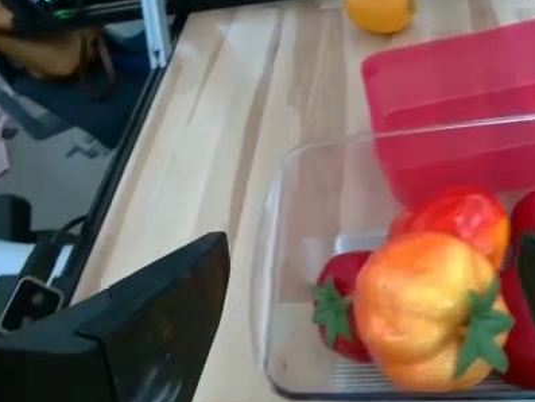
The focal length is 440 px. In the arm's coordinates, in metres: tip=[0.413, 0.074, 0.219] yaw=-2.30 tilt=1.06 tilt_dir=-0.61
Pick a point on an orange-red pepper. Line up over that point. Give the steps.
Orange-red pepper: at (426, 306)
Where the gripper would land: (406, 381)
Offset right in the picture ≈ 0.013 m
Offset up in the picture ≈ 0.024 m
Picture right, in the arm's axes = (cos(yaw), sin(yaw)) = (cos(-2.30), sin(-2.30)) = (-0.666, -0.746)
Picture up, in the arm's axes = (-sin(yaw), cos(yaw)) = (0.746, -0.666)
Move = offset right · picture right + offset up · picture up = 0.013 · (-0.666, -0.746) + 0.024 · (0.746, -0.666) = (0.009, -0.026) m
Target = tip + move = (0.413, 0.074) + (0.009, -0.026) = (0.422, 0.048) m
Distance to move = √(0.009² + (-0.026)²) = 0.028 m
Lined up before moving (within 0.02 m)? 0.028 ≥ 0.02, so no
